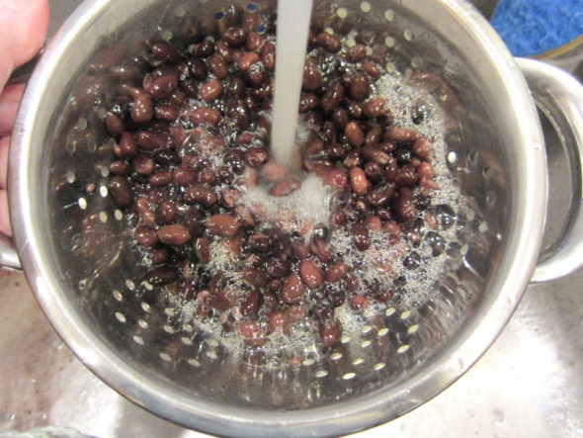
Wider than 31 cm? I mean the pile of black beans. Reply YES or NO. Answer: NO
How much distance separates the camera from the pile of black beans (centimeters)? Round it. Number only. Answer: 27
how far is it the pile of black beans at pixel (229, 157) to the wet bean at pixel (400, 134)
Use centimeters. Round it. Number only. Answer: 6
